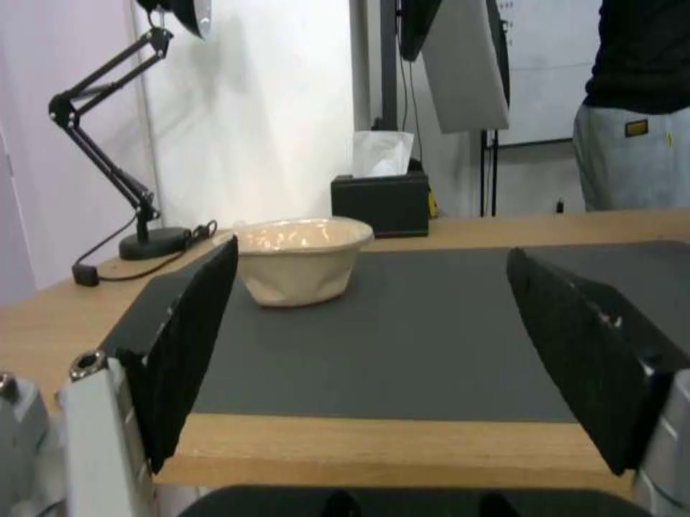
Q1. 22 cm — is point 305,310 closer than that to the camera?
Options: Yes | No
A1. No

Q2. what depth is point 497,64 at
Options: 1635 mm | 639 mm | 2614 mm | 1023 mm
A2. 1635 mm

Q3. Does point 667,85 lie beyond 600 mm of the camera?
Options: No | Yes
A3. Yes

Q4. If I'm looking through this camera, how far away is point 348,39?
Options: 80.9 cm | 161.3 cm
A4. 80.9 cm

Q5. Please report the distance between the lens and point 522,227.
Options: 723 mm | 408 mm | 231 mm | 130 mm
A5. 723 mm

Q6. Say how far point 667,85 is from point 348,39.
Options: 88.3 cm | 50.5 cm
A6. 88.3 cm

